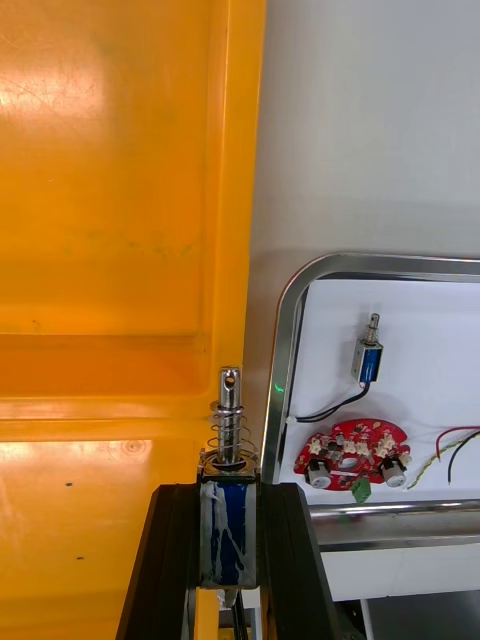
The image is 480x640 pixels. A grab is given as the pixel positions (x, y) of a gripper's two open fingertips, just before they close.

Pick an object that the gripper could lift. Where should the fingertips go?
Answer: [[339, 356], [386, 356]]

